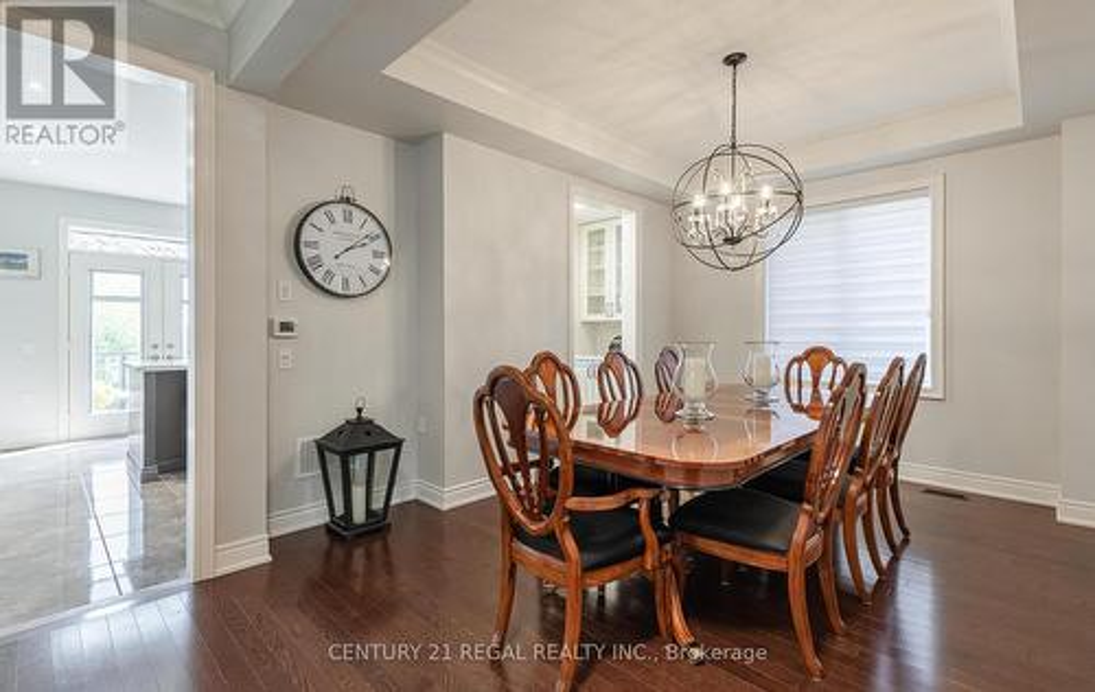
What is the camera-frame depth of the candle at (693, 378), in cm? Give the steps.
Edge pixels: (694, 356), (694, 401)
Real span parallel to the image plane ≈ 20.2 cm
Span in pixels = 401 − 356 = 45 px
Focal length ≈ 530 px
Distance = focal length × real span / span in pixels = 530 × 20.2 / 45 = 237.9 cm
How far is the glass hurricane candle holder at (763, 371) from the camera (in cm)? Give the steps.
Edge pixels: (763, 340), (758, 408)
Real span parallel to the image plane ≈ 36.5 cm
Span in pixels = √((763 − 758)² + (408 − 340)²) = 68 px
Distance = focal length × real span / span in pixels = 530 × 36.5 / 68 = 284.5 cm
